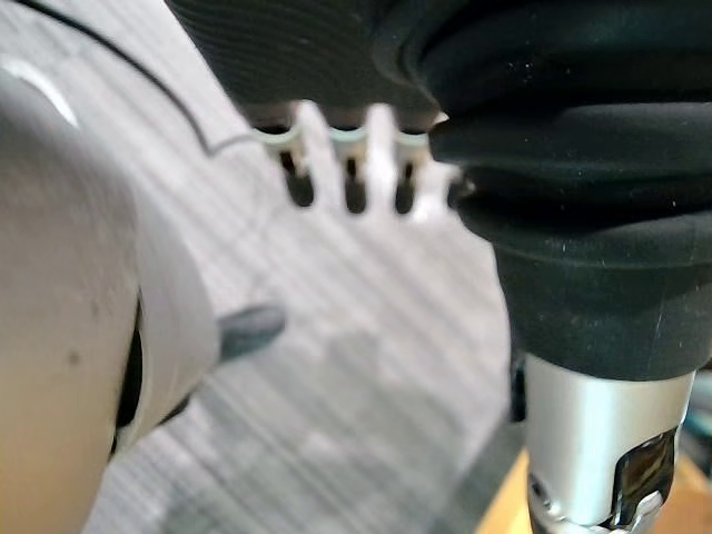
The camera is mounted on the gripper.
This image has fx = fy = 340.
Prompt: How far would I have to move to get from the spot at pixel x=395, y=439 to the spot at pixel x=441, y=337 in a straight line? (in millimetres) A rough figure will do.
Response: about 202 millimetres

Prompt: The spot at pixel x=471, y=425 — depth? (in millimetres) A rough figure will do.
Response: about 619 millimetres

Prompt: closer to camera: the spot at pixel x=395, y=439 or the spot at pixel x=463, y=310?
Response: the spot at pixel x=395, y=439

